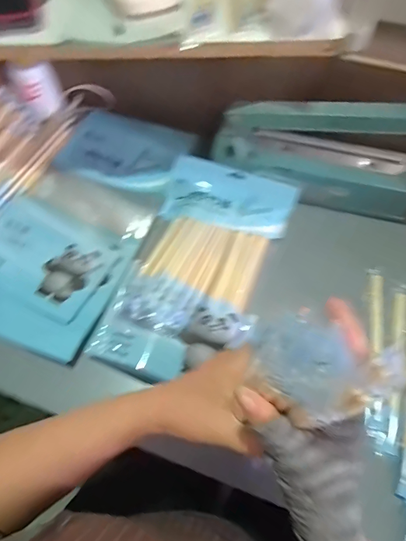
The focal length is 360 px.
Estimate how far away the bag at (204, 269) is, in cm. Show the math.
Edges: (248, 173), (148, 381)
Physical size ≈ 31.3 cm
Apparent size = sqrt((248 - 148)^2 + (381 - 173)^2) = 231 px
Depth = focal length * physical size / apparent size = 360 * 31.3 / 231 = 48.8 cm
